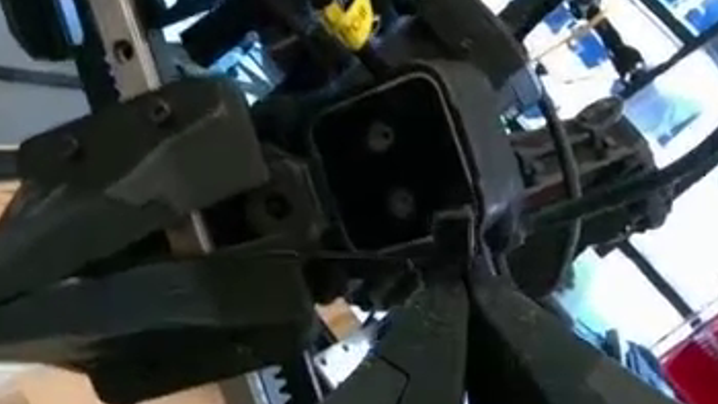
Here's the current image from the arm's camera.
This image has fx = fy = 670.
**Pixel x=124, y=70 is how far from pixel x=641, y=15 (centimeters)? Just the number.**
329.0

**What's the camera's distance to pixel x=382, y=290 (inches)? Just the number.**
8.0

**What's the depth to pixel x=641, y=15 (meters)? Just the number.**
3.049

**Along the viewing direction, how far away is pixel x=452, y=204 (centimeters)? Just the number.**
19.0

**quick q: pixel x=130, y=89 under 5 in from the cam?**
No

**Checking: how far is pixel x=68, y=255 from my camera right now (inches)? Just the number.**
6.1

